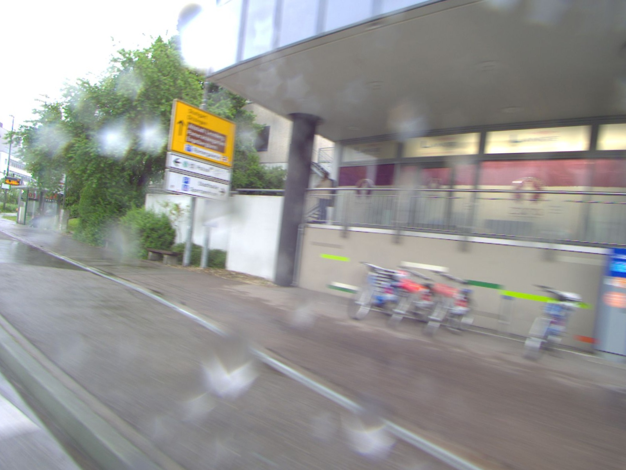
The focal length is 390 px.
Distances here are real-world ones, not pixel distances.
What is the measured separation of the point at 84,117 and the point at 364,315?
55.8 ft

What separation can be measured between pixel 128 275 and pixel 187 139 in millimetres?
4582

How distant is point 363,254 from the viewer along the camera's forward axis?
10179 mm

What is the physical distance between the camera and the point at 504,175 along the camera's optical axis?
10203 mm

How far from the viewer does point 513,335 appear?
7763mm

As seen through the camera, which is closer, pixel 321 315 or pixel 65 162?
pixel 321 315

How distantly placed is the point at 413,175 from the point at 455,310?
219 inches

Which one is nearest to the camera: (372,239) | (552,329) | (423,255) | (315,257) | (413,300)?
(552,329)

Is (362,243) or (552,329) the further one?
(362,243)

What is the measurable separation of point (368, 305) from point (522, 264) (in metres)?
3.27

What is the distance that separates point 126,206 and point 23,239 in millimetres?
4982

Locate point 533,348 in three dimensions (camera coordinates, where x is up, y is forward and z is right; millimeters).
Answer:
(-1738, 6071, 3496)

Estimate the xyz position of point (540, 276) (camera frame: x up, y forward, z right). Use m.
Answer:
(-0.80, 7.64, 4.52)

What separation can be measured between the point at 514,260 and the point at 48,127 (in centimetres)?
1998

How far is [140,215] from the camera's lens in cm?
1629

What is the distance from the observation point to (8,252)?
12.0 meters

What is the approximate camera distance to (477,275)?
27.4 feet

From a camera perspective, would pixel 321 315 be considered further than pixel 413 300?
Yes

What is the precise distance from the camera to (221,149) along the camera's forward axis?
13.7 m

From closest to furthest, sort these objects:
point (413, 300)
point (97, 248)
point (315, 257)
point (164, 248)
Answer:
point (413, 300) < point (315, 257) < point (164, 248) < point (97, 248)

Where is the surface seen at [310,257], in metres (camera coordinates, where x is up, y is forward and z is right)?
(-0.63, 11.40, -0.07)

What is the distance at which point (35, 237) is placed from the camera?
19722 millimetres

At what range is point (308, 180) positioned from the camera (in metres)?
11.7
